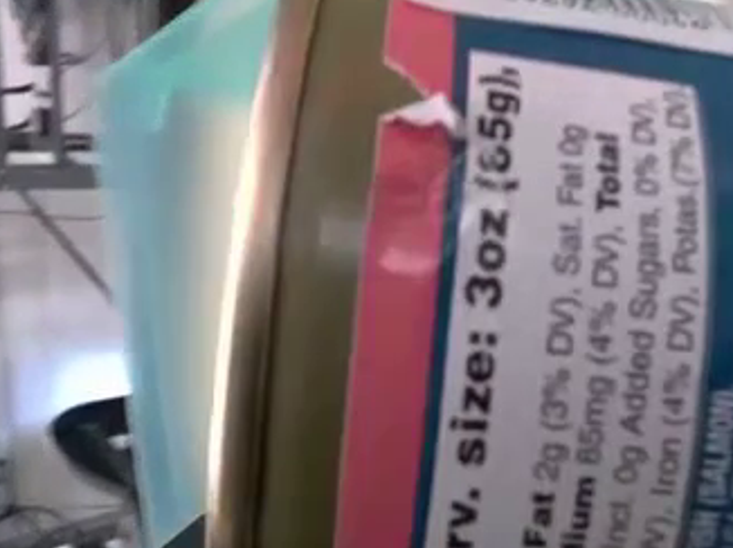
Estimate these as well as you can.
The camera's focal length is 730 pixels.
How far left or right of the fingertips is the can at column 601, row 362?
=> 7 millimeters to the right
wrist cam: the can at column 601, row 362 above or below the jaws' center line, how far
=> 37 millimeters up
